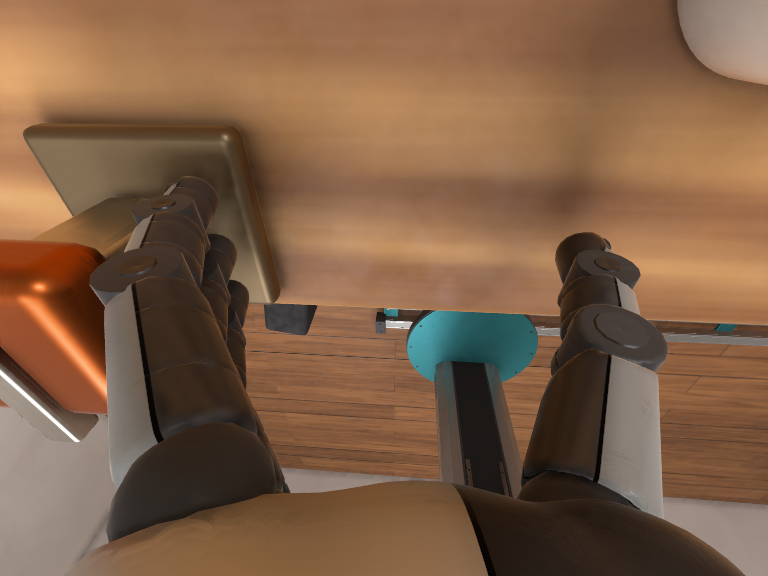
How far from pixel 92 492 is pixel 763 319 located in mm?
2987

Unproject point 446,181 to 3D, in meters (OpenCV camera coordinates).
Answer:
(0.027, -0.047, 0.145)

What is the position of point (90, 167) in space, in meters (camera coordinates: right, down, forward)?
(-0.123, -0.051, 0.138)

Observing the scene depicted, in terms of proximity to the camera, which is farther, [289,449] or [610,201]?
[289,449]

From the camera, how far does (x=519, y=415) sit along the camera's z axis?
1.76m

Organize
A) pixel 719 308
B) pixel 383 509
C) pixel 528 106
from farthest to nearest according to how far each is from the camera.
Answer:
1. pixel 719 308
2. pixel 528 106
3. pixel 383 509

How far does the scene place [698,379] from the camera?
4.872ft

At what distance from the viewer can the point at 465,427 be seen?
965mm

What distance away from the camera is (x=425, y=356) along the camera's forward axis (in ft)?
3.80

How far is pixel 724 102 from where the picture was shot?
0.12 metres

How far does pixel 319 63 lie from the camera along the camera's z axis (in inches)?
4.79

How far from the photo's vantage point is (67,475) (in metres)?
1.87

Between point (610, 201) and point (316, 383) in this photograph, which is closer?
point (610, 201)

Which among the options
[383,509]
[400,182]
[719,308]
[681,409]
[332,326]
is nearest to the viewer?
[383,509]

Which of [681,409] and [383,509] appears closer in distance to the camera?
[383,509]

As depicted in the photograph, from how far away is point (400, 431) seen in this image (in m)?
1.95

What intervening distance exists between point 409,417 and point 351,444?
49.6 cm

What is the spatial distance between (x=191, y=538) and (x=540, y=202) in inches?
6.23

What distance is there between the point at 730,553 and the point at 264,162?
3220 mm

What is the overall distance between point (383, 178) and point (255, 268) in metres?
0.08

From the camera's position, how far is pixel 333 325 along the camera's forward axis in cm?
145.1

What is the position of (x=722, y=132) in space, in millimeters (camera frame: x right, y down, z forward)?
(129, -59, 125)

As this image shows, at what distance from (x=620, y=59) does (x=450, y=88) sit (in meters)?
0.06
